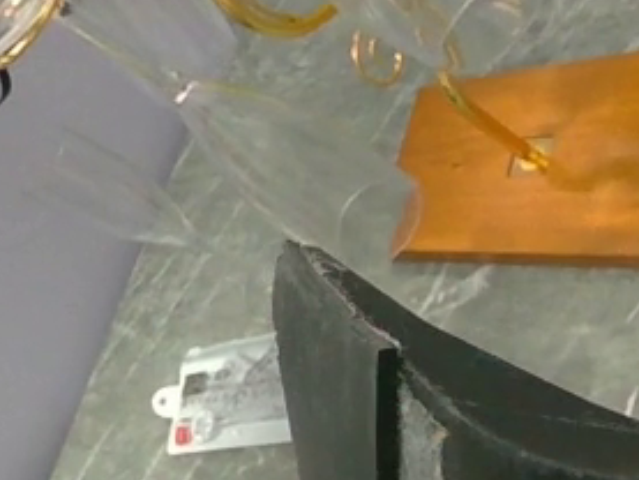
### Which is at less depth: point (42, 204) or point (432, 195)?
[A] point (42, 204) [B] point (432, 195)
B

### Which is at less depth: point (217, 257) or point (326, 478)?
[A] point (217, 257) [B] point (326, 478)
B

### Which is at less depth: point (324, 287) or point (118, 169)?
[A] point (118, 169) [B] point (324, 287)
B

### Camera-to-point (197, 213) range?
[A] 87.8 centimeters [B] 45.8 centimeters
A

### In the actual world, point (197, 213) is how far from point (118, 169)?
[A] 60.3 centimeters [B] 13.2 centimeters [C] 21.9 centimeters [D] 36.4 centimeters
C

